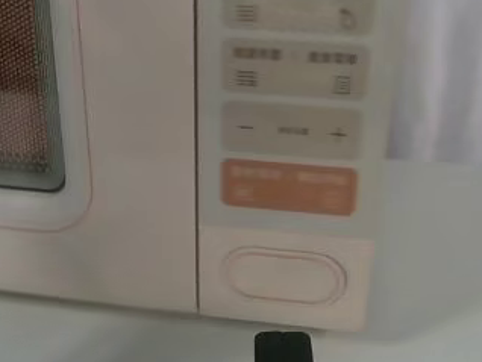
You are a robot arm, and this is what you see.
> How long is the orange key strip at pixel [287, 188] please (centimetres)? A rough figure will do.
Roughly 6 cm at its longest.
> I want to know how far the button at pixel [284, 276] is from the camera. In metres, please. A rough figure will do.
Estimated at 0.28 m.
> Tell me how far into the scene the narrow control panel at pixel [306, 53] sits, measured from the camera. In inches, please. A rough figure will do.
9 in or so.
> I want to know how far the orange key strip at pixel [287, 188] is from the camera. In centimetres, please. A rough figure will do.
Roughly 26 cm from the viewpoint.
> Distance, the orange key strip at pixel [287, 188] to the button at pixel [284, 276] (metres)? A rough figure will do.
Looks like 0.05 m.
